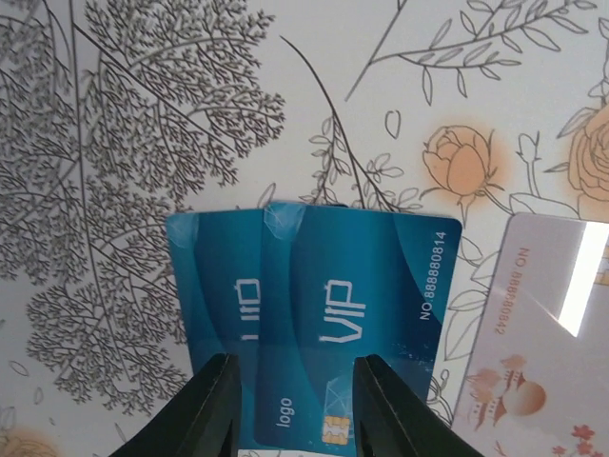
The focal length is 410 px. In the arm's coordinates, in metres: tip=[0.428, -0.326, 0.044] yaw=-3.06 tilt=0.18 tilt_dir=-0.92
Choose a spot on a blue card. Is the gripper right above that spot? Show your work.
Blue card: at (357, 268)
Spot straight below the gripper: (307, 314)
Error right in the image: about 0.014 m
Error up in the image: about 0.015 m
Image right, in the arm's axes = (cos(yaw), sin(yaw)) = (cos(-3.06), sin(-3.06)) = (-0.997, -0.082)
Image up, in the arm's axes = (-sin(yaw), cos(yaw)) = (0.082, -0.997)
Move = error right * image right + error up * image up = 0.014 * (-0.997, -0.082) + 0.015 * (0.082, -0.997) = (-0.013, -0.016) m
Goal = tip + move = (0.428, -0.326) + (-0.013, -0.016) = (0.415, -0.342) m
Distance to move = sqrt((-0.013)^2 + (-0.016)^2) = 0.021 m
Lined up (within 0.02 m)? 0.021 >= 0.02, so no
